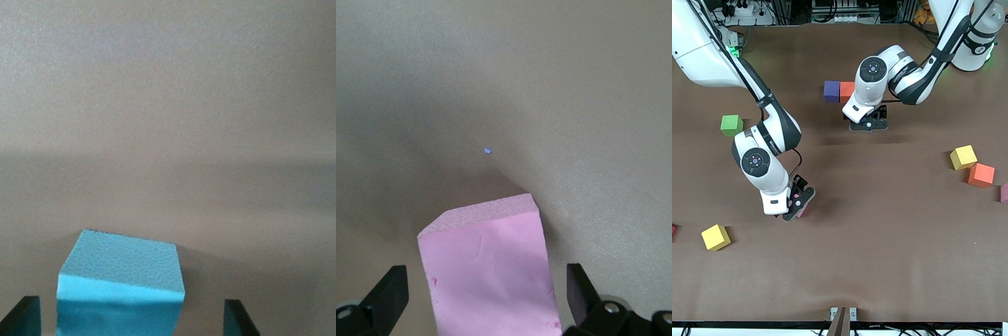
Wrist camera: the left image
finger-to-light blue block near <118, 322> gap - 0.020 meters
